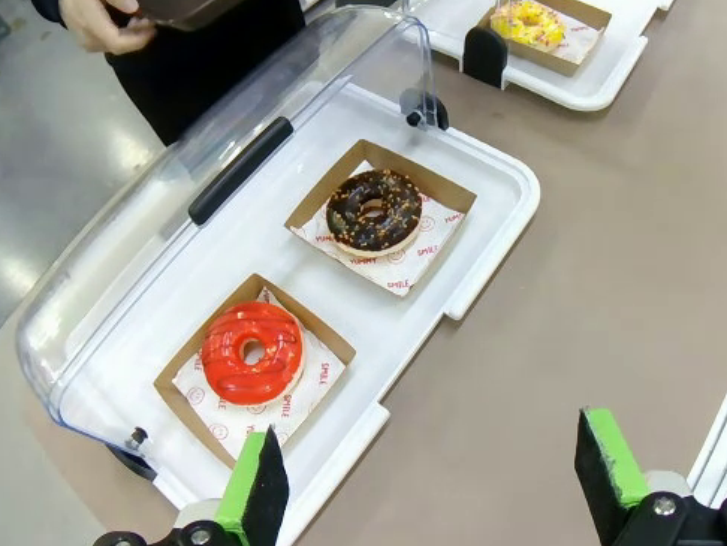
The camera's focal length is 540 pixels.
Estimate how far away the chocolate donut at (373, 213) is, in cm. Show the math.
Actual span ≈ 9.1 cm
Edges: (326, 212), (421, 212)
Span in pixels = 421 − 326 = 95 px
Distance = focal length × actual span ÷ span in pixels = 540 × 9.1 ÷ 95 = 51.7 cm
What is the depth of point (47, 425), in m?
0.47
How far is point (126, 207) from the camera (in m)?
0.35
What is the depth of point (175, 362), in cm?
45.7
